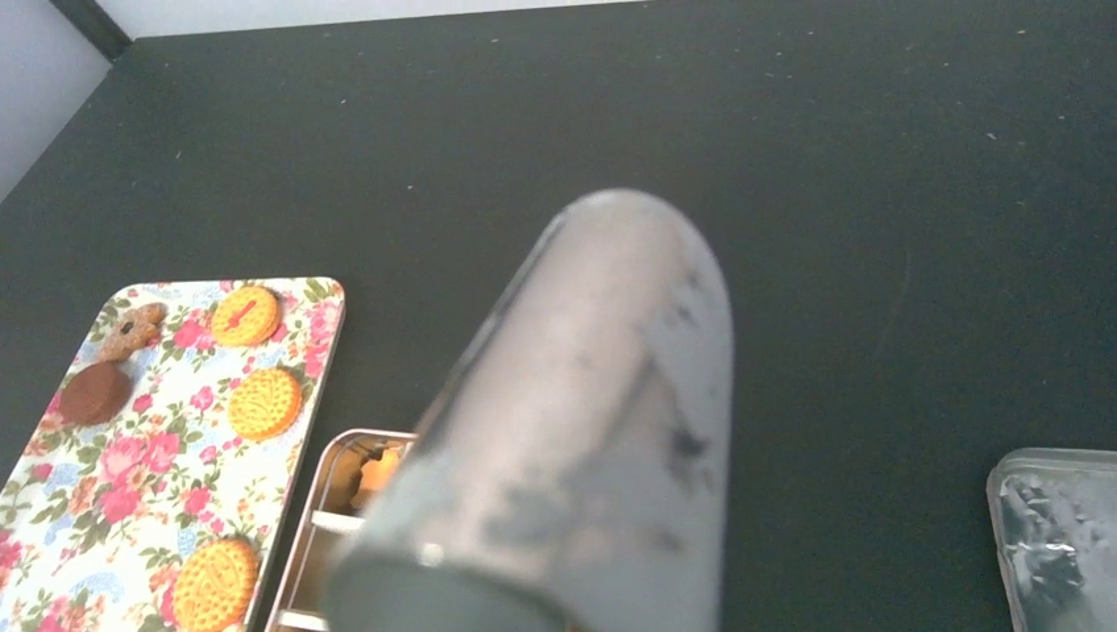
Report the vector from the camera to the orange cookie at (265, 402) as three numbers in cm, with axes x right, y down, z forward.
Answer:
(-18.6, 5.5, 36.9)
